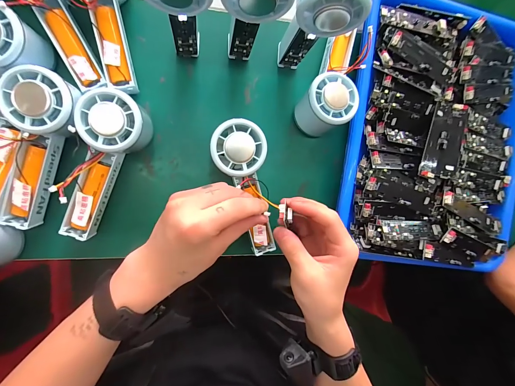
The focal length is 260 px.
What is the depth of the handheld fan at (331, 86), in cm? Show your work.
Endpoints: (294, 119), (370, 47)
True size ≈ 12.5 cm
Apparent size = sqrt((370 - 294)^2 + (119 - 47)^2) = 105 px
Depth = focal length * true size / apparent size = 260 * 12.5 / 105 = 31.0 cm
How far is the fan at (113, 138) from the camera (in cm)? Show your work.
Endpoints: (104, 87), (85, 241)
True size ≈ 16.3 cm
Apparent size = sqrt((104 - 85)^2 + (241 - 87)^2) = 155 px
Depth = focal length * true size / apparent size = 260 * 16.3 / 155 = 27.3 cm
